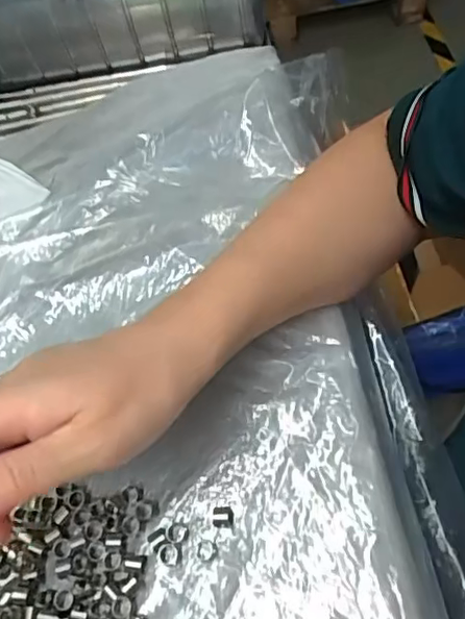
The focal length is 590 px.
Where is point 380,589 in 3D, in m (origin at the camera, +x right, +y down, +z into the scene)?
(0.070, 0.132, 0.286)

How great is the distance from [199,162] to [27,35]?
180mm

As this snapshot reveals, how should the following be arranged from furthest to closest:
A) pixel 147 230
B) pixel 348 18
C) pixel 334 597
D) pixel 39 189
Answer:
1. pixel 348 18
2. pixel 39 189
3. pixel 147 230
4. pixel 334 597

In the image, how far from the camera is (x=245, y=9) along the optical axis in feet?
1.486

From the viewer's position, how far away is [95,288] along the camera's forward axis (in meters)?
0.390

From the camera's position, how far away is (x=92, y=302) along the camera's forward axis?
39.0cm

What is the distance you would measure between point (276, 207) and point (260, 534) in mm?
171

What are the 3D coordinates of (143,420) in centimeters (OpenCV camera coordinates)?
(-3.6, 4.4, 24.1)

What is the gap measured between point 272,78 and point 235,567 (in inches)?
12.80

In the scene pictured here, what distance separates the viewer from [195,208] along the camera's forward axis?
1.293 ft

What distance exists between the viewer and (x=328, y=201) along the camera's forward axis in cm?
33.0

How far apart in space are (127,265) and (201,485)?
15.2 cm

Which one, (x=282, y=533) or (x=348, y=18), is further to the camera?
(x=348, y=18)

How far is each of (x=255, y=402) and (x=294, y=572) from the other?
89mm

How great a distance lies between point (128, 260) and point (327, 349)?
0.475 feet

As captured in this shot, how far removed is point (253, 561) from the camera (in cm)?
30.4

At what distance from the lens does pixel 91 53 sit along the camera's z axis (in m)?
0.474

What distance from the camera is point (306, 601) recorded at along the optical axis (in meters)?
0.292

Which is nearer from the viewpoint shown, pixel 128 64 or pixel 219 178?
pixel 219 178

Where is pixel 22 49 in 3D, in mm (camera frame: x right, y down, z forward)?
(-169, -209, 470)

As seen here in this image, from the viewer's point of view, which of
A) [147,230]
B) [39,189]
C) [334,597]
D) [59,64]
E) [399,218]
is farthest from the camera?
[59,64]

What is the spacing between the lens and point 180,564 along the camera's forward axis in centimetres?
31.0

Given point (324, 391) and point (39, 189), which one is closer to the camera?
point (324, 391)
